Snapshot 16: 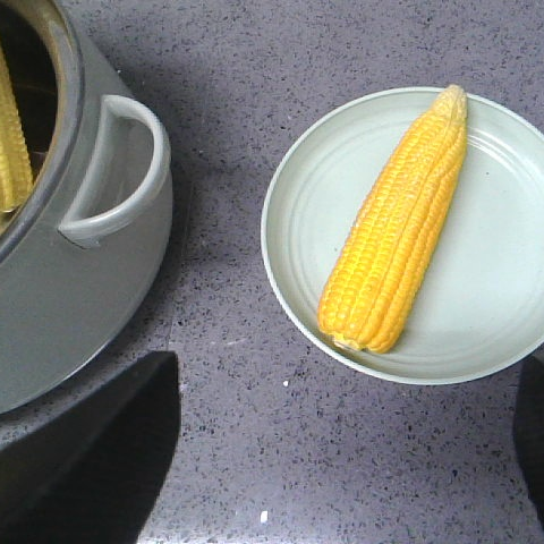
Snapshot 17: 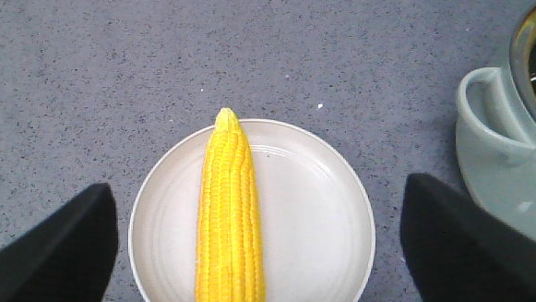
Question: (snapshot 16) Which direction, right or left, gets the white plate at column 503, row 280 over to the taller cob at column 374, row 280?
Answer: Left

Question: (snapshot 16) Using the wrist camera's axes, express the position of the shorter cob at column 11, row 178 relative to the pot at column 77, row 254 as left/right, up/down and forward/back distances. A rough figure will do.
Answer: 51 mm left; 40 mm up; 35 mm forward

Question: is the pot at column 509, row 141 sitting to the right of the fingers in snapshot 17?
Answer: Yes

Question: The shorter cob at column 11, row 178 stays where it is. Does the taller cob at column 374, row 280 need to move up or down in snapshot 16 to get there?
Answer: Up

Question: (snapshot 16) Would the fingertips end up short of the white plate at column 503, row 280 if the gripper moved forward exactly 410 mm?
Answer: No

